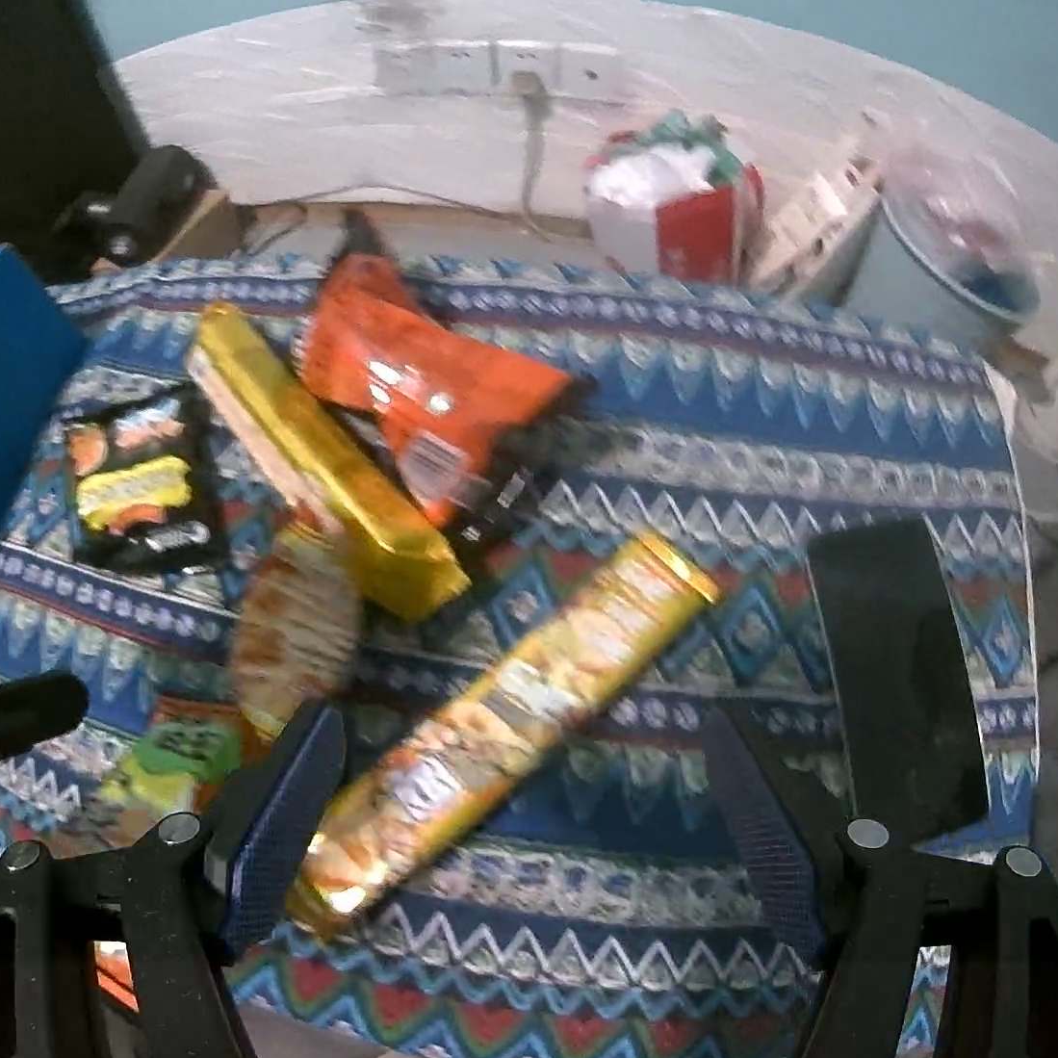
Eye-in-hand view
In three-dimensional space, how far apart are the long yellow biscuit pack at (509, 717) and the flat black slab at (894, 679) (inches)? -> ~7.0 inches
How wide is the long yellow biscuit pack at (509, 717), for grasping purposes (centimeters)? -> About 4.2 centimeters.
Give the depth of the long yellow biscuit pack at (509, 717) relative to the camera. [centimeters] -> 22.0 centimeters or so.
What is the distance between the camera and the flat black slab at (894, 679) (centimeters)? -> The camera is 23.3 centimeters from the flat black slab at (894, 679).
